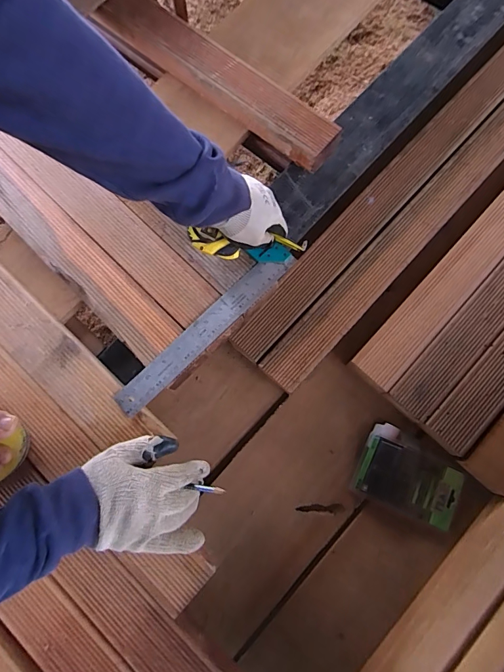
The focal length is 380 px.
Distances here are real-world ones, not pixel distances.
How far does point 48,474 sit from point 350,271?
0.532 meters

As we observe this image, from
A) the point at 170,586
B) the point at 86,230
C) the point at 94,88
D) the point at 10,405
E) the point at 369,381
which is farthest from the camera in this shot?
the point at 369,381

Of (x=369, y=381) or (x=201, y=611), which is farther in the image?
(x=369, y=381)

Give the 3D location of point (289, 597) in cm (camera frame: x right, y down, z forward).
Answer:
(5.6, 39.0, 57.3)

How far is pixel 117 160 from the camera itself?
313 millimetres

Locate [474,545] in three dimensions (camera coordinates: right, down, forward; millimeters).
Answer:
(314, 295, 542)

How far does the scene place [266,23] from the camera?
690 mm

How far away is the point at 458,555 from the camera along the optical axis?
0.553m

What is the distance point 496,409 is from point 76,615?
0.634m

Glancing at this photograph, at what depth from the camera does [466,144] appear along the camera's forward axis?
0.694m

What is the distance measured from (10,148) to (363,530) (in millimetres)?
805

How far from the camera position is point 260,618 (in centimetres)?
55.7

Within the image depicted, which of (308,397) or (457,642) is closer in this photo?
(457,642)

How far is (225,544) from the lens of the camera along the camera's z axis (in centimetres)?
57.5

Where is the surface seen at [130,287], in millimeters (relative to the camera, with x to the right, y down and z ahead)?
(-168, -68, 533)

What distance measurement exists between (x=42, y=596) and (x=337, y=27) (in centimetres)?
96.4

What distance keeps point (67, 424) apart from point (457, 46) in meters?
0.889

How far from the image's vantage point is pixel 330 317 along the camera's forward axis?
2.066 ft

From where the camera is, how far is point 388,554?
58.8 centimetres

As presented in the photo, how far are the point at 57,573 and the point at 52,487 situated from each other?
12.4cm

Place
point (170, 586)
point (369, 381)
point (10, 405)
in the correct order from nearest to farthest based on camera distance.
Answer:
point (170, 586), point (10, 405), point (369, 381)

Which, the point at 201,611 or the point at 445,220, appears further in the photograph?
the point at 445,220

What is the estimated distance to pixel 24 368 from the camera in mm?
509
